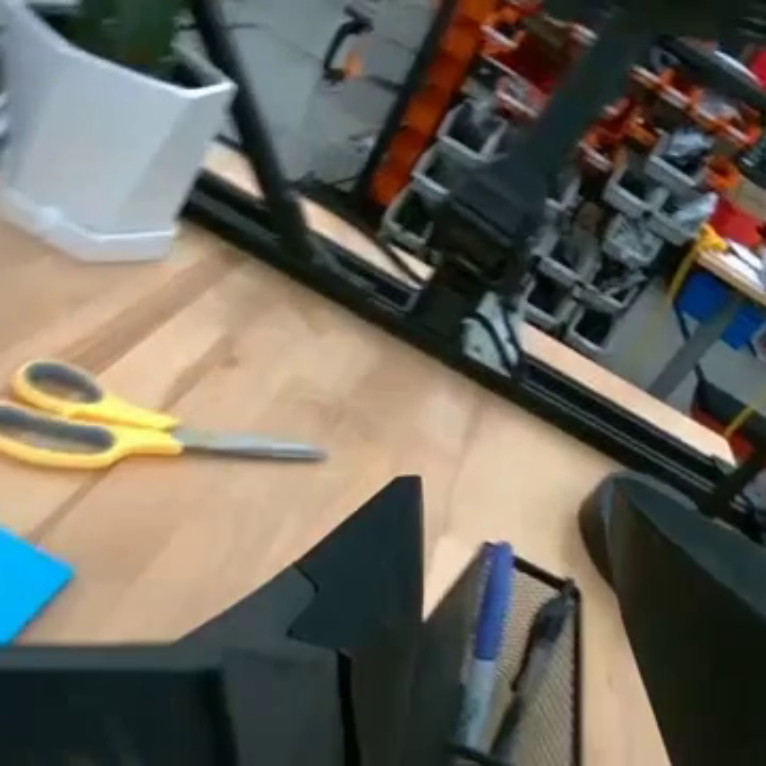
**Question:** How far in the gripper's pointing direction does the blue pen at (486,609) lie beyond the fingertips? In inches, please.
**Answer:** 5.8 in.

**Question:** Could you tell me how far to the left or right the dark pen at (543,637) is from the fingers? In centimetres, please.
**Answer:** 3.1 cm right.

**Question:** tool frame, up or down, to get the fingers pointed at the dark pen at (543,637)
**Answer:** Down.

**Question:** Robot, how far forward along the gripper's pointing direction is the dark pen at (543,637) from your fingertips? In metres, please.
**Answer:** 0.141 m.

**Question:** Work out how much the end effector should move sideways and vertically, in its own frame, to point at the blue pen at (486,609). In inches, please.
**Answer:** 0.3 in right / 5.4 in down.

